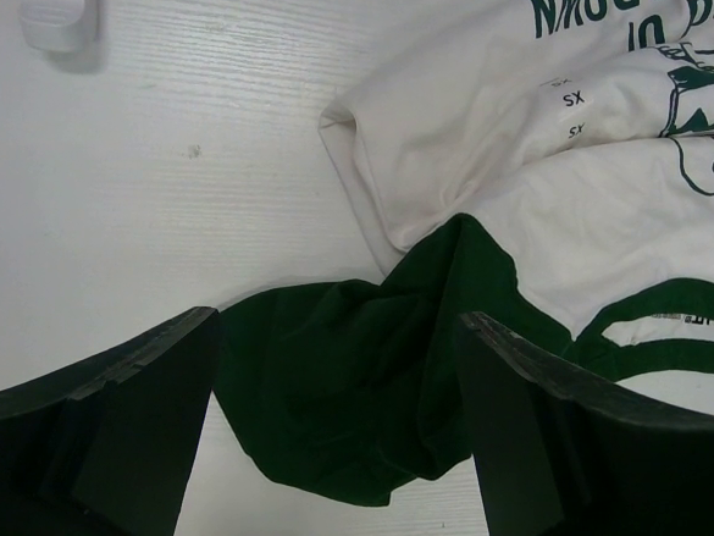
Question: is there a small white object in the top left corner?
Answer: yes, there is

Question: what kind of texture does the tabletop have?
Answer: fine wood-grain lines

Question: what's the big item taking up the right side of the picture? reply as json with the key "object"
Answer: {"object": "shirt"}

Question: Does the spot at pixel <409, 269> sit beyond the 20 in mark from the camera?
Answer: Nope

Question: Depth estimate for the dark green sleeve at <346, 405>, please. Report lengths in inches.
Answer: Approximately 11.3 in.

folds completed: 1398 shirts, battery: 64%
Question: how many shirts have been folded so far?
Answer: 1398 shirts have been folded so far.

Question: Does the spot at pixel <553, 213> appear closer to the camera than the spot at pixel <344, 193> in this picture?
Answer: Yep

